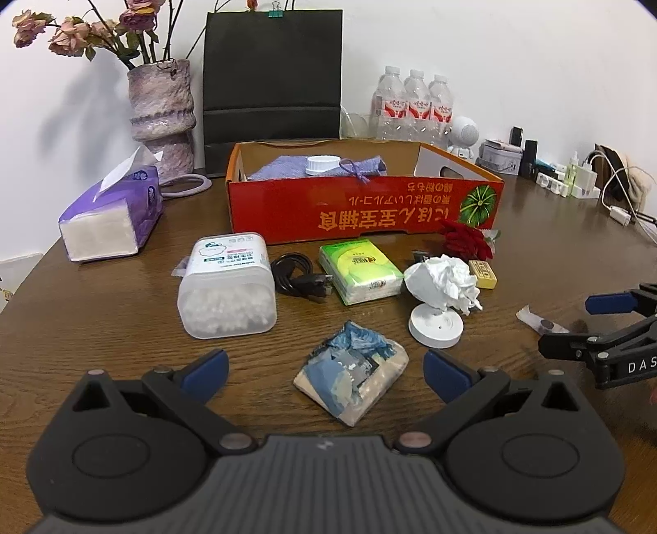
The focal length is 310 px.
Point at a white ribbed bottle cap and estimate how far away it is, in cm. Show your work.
Pixel: (318, 164)
Opposite edges: (306, 166), (339, 163)
Size in pixels = √((339 − 306)² + (166 − 163)²) = 33 px
Real size ≈ 3.7 cm
Distance from the camera = focal length × real size ÷ size in pixels = 310 × 3.7 ÷ 33 = 34.8 cm
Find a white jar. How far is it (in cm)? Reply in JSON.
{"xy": [226, 293], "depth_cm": 19.4}
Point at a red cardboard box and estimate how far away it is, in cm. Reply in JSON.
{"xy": [427, 186], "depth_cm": 31.2}
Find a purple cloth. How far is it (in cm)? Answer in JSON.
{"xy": [286, 165], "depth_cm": 34.8}
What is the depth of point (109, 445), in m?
0.047
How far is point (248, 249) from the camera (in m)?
0.225
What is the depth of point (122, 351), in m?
0.187
